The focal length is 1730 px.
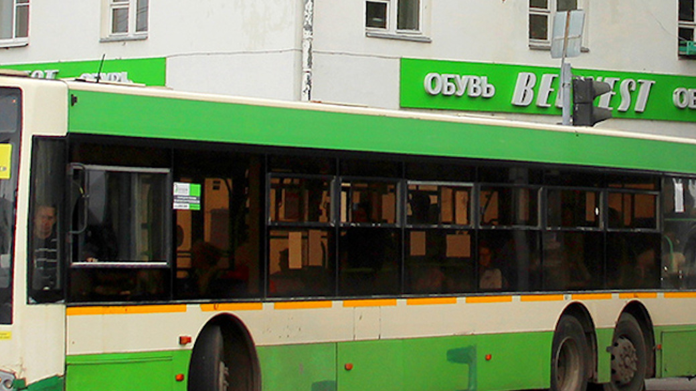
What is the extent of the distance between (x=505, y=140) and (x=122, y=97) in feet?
15.9

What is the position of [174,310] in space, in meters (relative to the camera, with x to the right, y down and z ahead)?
(-1.23, 0.82, 12.26)

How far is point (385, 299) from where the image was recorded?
14.3 m

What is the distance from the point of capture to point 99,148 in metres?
11.8

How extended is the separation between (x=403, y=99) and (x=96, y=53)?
5626 millimetres

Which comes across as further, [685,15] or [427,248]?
[685,15]

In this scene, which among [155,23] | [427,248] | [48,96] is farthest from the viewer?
[155,23]

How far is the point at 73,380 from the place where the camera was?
11.4 metres

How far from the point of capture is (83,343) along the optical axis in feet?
37.8

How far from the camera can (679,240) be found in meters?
18.2

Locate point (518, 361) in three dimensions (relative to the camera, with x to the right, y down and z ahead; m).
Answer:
(1.55, 1.51, 15.91)

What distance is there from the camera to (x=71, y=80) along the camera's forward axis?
1189 centimetres

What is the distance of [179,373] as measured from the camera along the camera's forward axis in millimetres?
12263

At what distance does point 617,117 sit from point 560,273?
14.7 meters

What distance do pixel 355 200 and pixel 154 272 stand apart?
2405 millimetres

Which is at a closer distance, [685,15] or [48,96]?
[48,96]

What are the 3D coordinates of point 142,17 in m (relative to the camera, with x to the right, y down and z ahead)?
(-3.54, -3.08, 29.66)

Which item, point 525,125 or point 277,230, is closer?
point 277,230

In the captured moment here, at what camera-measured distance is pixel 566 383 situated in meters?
16.7

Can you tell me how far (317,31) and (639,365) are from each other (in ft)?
37.1

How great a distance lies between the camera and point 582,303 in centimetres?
1681

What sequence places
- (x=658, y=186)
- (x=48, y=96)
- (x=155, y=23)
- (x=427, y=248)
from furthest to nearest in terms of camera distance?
(x=155, y=23) → (x=658, y=186) → (x=427, y=248) → (x=48, y=96)

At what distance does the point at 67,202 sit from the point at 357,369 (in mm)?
3464
